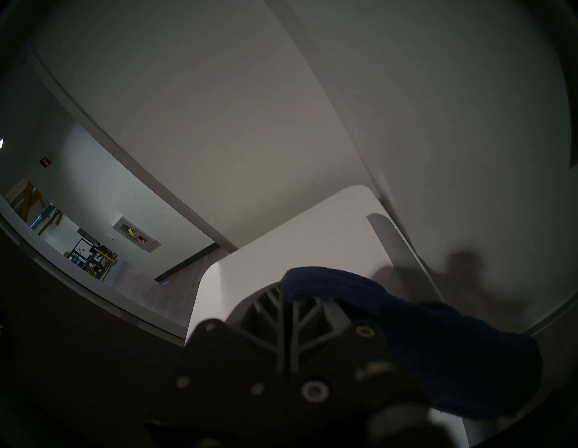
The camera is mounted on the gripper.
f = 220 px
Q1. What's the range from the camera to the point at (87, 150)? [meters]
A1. 1.892 meters

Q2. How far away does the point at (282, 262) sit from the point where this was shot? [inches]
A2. 16.8 inches

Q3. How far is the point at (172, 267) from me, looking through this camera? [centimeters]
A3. 310.0 centimeters

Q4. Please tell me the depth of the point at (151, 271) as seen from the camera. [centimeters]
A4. 317.4 centimeters

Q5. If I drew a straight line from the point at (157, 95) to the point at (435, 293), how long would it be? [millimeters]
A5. 575 millimeters

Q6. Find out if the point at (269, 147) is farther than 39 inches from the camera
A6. No

